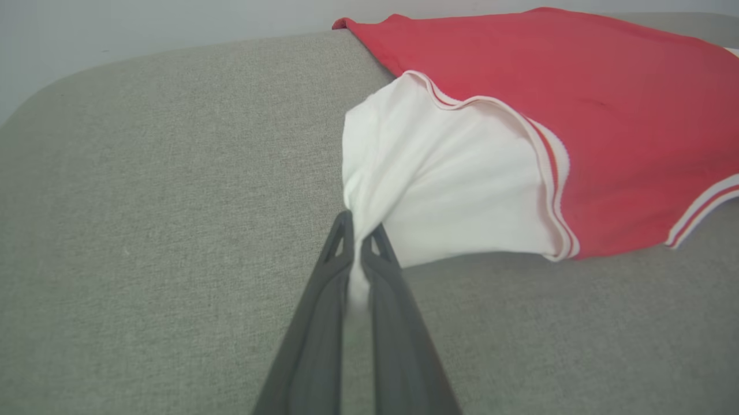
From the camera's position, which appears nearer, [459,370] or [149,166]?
[459,370]

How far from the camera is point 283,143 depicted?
0.741 feet

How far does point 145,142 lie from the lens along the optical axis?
233 mm

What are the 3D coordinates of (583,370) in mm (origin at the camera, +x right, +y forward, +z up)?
(119, 151, -97)

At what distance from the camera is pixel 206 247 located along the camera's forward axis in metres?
0.181

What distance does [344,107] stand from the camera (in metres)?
0.249

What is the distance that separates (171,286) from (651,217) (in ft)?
1.066

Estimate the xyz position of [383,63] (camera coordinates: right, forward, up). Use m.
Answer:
(0.015, 0.283, 0.134)

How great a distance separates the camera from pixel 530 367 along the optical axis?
15.1cm

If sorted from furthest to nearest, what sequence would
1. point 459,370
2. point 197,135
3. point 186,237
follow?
point 197,135
point 186,237
point 459,370

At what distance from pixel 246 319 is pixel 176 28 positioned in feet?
1.652

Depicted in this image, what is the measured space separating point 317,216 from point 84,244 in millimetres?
162

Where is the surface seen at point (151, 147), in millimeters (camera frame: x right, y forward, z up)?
(-180, 229, 41)

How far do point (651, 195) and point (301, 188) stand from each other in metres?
0.258

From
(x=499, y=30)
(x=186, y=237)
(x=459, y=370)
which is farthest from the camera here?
(x=499, y=30)

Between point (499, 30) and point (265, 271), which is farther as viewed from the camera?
point (499, 30)

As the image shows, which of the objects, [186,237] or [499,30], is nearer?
[186,237]

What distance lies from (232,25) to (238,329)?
1.598 feet

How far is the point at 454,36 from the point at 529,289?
28.4 centimetres

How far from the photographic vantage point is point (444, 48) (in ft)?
0.974

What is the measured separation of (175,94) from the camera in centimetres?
26.9

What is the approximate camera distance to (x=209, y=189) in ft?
0.669

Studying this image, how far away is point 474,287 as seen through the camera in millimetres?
169
